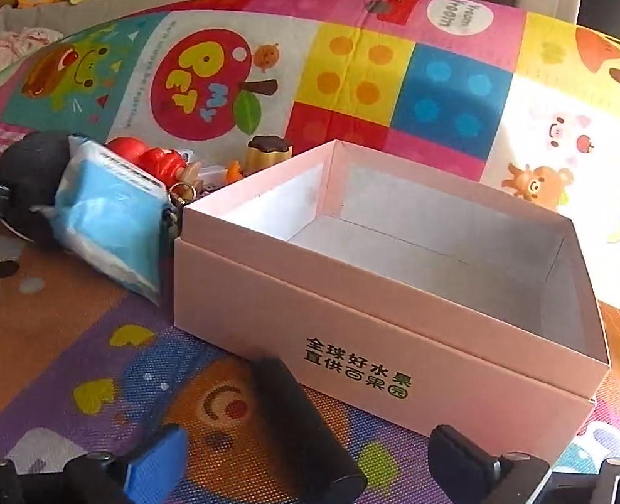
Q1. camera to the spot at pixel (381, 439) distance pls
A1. 7.5 inches.

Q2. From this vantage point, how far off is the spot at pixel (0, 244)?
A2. 11.2 inches.

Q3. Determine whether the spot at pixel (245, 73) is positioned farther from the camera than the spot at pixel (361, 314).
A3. Yes.

